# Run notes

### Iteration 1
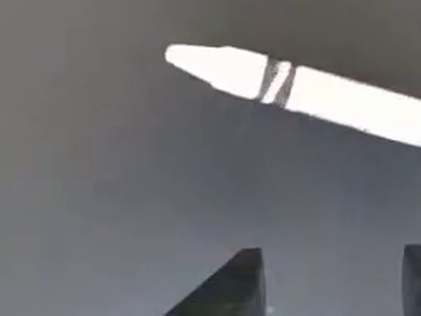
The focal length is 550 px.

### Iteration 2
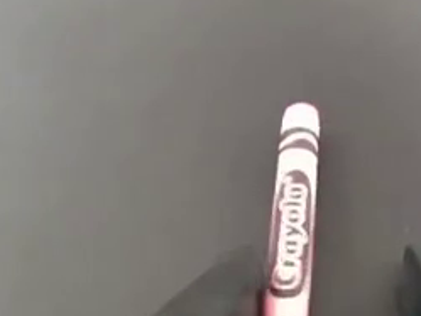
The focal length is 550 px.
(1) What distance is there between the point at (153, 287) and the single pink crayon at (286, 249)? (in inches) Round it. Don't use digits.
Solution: One inch
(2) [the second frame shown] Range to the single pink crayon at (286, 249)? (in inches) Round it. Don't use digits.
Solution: Four inches
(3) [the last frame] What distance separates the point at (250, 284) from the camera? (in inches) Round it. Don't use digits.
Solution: Three inches
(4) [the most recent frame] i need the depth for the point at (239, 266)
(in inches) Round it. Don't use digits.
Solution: Four inches
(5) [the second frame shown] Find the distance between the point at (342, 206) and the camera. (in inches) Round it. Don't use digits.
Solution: Four inches
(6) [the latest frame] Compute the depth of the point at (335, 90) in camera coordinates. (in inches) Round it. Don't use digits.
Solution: Five inches
